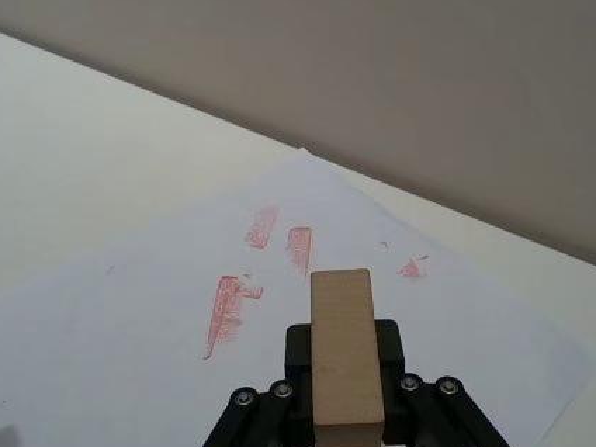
1. between the surface at (218, 115) and the surface at (526, 257) which is further from camera
the surface at (218, 115)
2. The surface at (352, 224) or the surface at (525, 440): which one is farther away from the camera?
the surface at (352, 224)
3. between the surface at (592, 439) and the surface at (65, 182) which is further from camera
the surface at (65, 182)
4. Tell me the distance between the surface at (592, 439) and the surface at (525, 440).
3 centimetres
5. Not the pixel distance, the real one: how far is the surface at (65, 270) from the surface at (65, 182)?
7 centimetres
6. How far is the surface at (65, 270) from where the picture was taken?
28 centimetres
